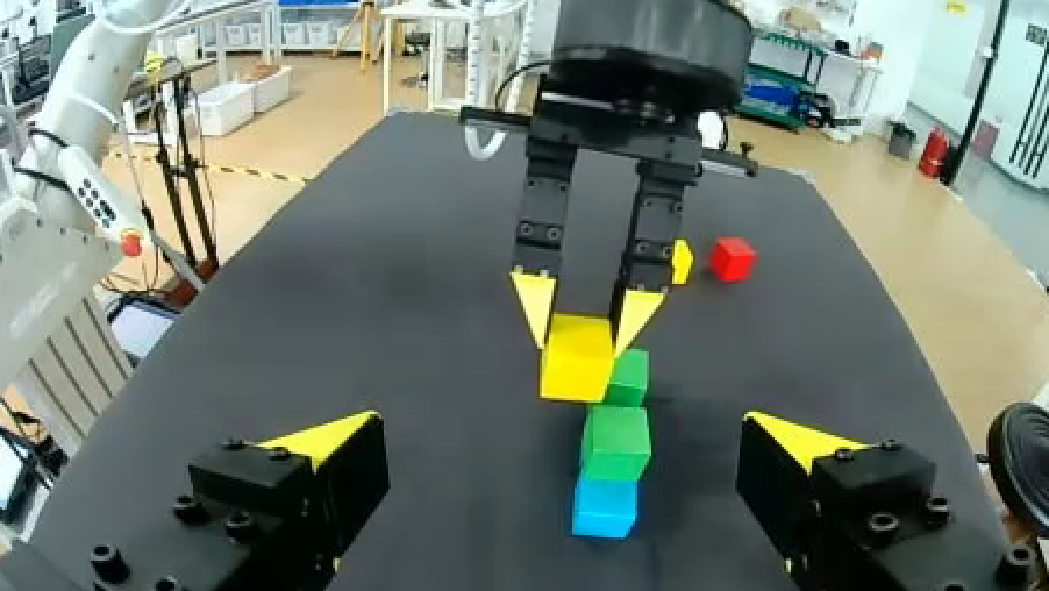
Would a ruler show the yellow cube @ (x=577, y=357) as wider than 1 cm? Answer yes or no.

Yes.

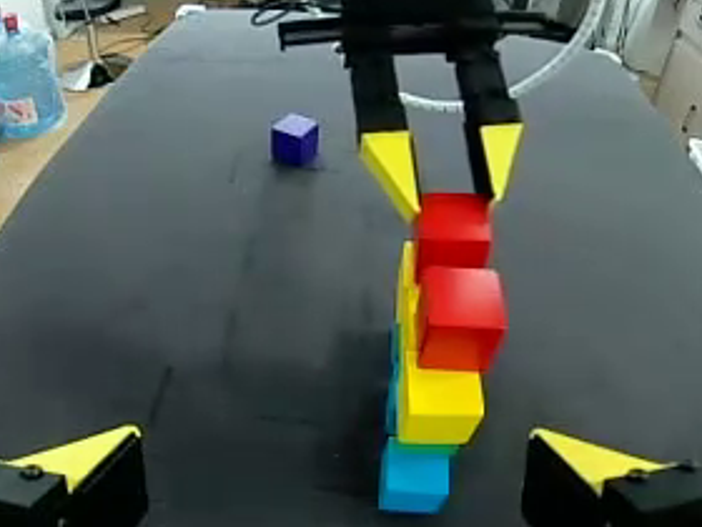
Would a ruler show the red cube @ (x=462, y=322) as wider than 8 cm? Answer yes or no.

No.

